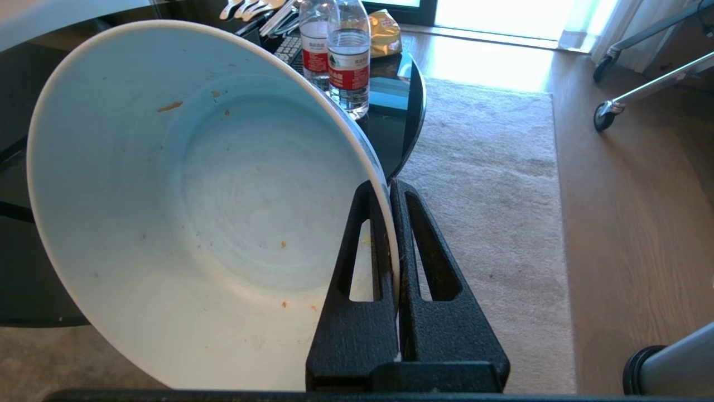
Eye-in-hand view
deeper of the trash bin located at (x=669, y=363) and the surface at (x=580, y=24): surface at (x=580, y=24)
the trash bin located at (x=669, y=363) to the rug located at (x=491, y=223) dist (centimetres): 46
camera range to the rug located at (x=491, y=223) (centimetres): 100
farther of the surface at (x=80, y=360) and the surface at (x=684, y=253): surface at (x=684, y=253)
